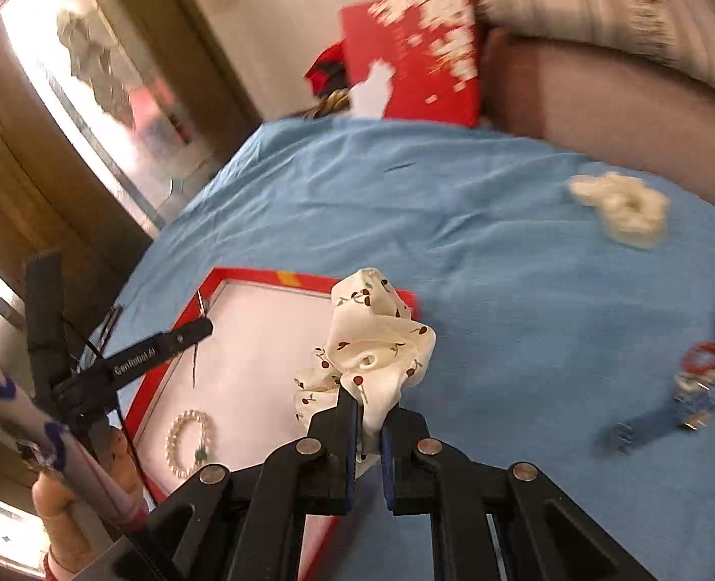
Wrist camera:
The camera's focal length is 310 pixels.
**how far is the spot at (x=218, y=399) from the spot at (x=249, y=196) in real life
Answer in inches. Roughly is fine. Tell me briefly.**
From the spot at (x=249, y=196) to the spot at (x=218, y=399) it is 14 in.

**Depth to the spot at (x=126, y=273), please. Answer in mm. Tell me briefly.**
From the lens, the spot at (x=126, y=273) is about 761 mm away.

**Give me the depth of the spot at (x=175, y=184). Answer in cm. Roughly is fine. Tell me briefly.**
The spot at (x=175, y=184) is at a depth of 84 cm.

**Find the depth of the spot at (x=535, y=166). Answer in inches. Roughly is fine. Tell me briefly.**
The camera sees the spot at (x=535, y=166) at a depth of 13 in.

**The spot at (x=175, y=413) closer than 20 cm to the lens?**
No

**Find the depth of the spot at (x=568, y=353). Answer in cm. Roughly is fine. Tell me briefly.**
In this image, the depth of the spot at (x=568, y=353) is roughly 19 cm.

